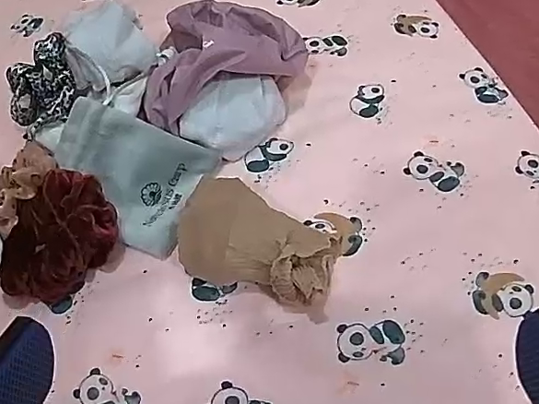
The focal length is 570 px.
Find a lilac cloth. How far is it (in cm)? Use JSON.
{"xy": [214, 39], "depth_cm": 31.1}
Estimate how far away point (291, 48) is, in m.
0.36
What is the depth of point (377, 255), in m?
0.30
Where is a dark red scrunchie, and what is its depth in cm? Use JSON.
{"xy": [65, 234], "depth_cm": 29.0}
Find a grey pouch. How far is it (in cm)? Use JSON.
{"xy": [146, 172], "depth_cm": 32.8}
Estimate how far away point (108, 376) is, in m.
0.27
